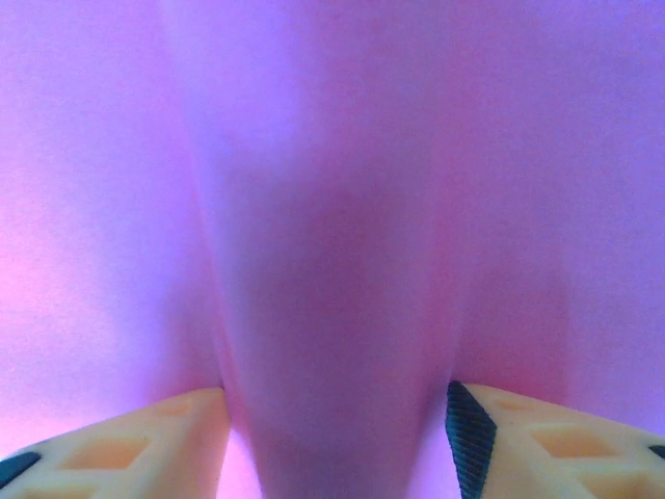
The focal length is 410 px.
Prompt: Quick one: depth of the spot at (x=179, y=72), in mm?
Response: 68 mm

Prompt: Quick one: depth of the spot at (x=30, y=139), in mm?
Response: 73 mm

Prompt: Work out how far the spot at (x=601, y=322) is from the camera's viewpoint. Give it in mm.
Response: 85 mm

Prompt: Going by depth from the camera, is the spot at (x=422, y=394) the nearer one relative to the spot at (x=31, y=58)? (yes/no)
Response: no

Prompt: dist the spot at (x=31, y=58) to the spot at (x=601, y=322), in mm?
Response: 119 mm

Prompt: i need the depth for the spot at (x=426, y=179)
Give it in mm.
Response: 73 mm

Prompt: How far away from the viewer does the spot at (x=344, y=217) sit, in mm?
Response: 73 mm

